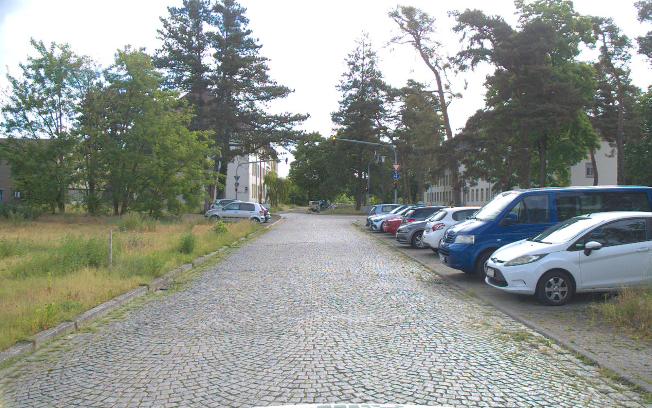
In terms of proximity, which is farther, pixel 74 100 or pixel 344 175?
pixel 344 175

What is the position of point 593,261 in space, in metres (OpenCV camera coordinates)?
(4.37, 0.97, 9.14)

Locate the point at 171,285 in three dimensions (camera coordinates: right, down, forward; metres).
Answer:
(-3.11, 1.58, 10.71)

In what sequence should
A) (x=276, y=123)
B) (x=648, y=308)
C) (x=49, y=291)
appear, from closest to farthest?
1. (x=648, y=308)
2. (x=49, y=291)
3. (x=276, y=123)

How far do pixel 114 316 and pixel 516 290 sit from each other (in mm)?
6421

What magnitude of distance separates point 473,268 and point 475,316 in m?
3.72

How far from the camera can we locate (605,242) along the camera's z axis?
30.2 ft

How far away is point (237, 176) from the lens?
74.0m

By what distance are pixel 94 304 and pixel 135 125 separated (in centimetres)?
2624

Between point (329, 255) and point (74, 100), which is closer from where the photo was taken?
point (329, 255)

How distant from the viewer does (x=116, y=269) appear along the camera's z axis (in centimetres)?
1067

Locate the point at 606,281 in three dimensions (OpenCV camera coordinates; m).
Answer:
(4.60, 1.29, 9.16)

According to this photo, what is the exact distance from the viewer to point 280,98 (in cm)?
5700

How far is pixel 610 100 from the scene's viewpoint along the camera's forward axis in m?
69.5

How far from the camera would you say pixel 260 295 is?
9.15m

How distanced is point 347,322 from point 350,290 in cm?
256

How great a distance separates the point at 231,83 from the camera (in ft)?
161

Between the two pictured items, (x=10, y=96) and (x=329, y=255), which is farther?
(x=10, y=96)

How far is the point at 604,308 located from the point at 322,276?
544cm

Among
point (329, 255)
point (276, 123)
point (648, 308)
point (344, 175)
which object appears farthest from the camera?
point (344, 175)

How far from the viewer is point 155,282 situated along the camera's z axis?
1037 centimetres

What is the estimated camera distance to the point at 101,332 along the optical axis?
693 centimetres

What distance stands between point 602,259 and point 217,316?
6303 millimetres
